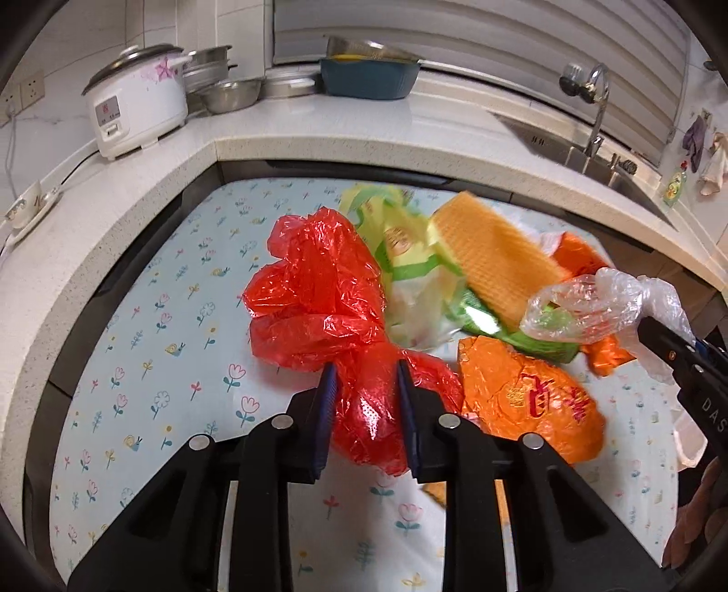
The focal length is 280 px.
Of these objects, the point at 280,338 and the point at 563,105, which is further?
the point at 563,105

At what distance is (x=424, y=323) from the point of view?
0.182 metres

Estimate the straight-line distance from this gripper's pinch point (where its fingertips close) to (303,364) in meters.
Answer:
0.032

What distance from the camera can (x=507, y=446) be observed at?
0.218 ft

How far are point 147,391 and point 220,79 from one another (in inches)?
32.56

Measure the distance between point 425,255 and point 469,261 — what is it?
0.086m

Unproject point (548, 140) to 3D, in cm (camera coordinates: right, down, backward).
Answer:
(59.8, -50.6, -66.2)

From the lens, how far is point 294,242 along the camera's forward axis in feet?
0.421

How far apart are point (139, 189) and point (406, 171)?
1.267 ft

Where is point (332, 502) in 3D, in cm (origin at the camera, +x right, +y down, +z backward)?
(-2.1, 13.2, -14.4)

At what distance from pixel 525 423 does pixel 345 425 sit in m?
0.121

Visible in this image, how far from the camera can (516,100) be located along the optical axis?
0.657 m

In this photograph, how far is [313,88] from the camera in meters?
0.582

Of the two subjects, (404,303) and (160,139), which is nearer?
(404,303)

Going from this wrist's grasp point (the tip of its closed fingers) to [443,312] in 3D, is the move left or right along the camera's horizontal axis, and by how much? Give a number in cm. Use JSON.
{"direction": "right", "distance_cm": 5.4}

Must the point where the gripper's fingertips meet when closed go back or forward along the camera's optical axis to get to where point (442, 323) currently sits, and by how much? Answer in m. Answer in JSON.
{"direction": "forward", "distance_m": 0.061}

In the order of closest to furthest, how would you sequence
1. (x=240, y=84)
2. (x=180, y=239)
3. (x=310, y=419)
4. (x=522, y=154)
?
(x=310, y=419)
(x=180, y=239)
(x=522, y=154)
(x=240, y=84)

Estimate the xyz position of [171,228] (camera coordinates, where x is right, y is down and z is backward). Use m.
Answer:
(-0.275, -0.096, -0.321)

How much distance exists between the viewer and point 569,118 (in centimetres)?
64.1

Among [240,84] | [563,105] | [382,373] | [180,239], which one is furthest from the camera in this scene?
[563,105]

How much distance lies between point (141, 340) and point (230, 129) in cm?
39.8

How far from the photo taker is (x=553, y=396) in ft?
0.502

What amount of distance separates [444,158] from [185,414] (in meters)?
0.426

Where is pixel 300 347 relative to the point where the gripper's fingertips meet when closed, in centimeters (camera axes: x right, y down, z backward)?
(-3.1, -1.0, -0.2)

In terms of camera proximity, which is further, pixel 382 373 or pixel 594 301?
pixel 594 301

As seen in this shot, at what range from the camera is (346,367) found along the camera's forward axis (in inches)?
4.77

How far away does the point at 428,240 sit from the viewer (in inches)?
6.76
